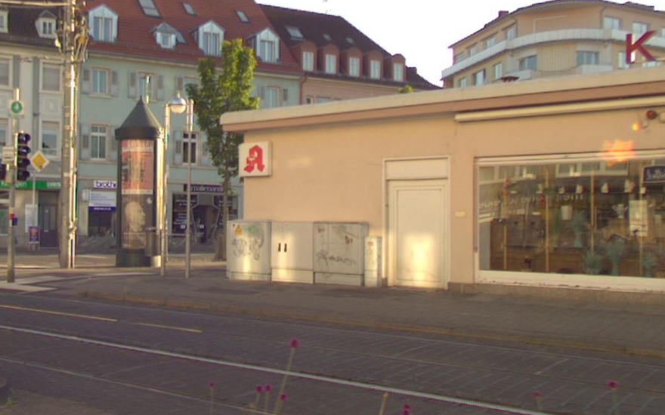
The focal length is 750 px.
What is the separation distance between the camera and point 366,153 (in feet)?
55.9

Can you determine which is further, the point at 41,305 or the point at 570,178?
the point at 570,178

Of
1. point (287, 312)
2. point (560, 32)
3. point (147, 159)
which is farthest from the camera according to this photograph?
point (560, 32)

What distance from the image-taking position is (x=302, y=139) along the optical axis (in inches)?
704

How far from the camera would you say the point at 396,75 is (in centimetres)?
5637

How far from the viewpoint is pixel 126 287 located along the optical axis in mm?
15786

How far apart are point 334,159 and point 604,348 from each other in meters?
8.87

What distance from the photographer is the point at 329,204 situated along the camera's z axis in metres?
17.5

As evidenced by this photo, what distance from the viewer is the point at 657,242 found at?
15094 mm

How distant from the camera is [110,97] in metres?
42.5

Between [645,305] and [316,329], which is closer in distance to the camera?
[316,329]

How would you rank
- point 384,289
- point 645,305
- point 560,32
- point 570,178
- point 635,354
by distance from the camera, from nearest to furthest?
point 635,354
point 645,305
point 384,289
point 570,178
point 560,32

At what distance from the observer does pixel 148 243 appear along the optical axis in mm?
18827

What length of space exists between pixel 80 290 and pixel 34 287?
1.30 m

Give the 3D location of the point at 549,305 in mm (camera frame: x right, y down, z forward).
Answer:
(3658, 1663, 14166)

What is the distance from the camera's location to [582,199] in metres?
18.1

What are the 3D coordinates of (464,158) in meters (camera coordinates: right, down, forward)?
(2.55, -0.96, 15.99)

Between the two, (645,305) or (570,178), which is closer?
(645,305)

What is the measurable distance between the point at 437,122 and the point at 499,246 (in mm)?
2770

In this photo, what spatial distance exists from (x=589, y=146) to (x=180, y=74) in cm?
3413

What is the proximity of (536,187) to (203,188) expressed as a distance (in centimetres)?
3220

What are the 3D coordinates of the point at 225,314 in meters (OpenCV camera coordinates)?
(-1.71, 1.66, 11.92)

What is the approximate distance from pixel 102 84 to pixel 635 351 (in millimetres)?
38551
